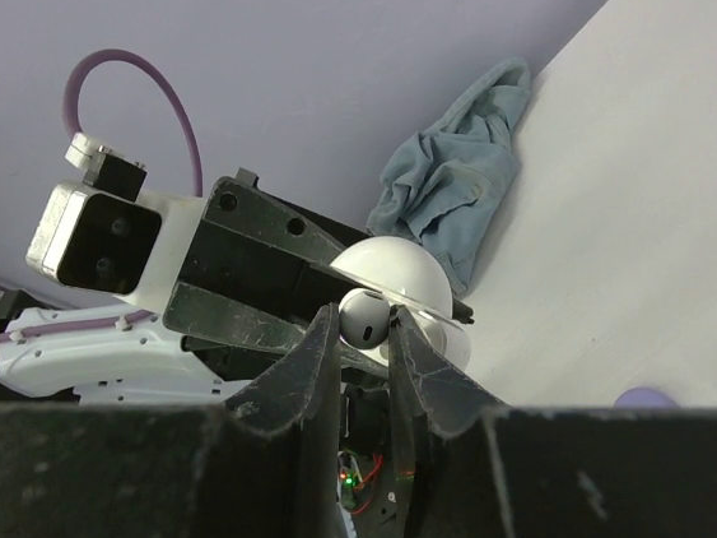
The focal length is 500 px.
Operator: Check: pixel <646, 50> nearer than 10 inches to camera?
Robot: No
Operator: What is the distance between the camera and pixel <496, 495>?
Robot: 1.4 inches
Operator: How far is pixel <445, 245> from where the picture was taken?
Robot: 22.6 inches
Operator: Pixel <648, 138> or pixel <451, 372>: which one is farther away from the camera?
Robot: Pixel <648, 138>
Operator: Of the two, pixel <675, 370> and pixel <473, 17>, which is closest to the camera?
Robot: Pixel <675, 370>
